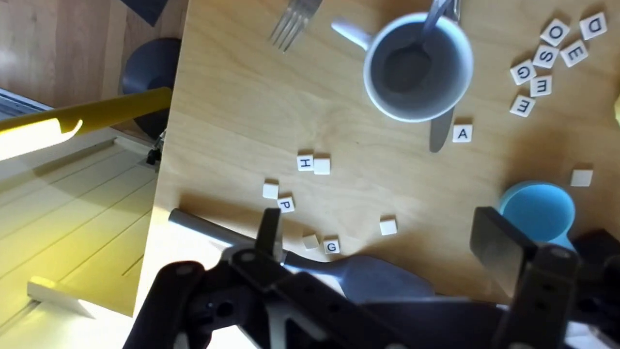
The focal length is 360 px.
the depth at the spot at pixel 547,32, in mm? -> roughly 335 mm
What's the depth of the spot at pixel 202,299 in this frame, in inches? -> roughly 4.1 in
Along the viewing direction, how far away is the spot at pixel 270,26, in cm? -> roughly 37.0 cm
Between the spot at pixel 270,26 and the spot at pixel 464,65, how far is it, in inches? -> roughly 7.9 in
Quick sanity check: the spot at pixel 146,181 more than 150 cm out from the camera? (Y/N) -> N
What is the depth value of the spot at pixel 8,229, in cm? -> roughly 75.3 cm
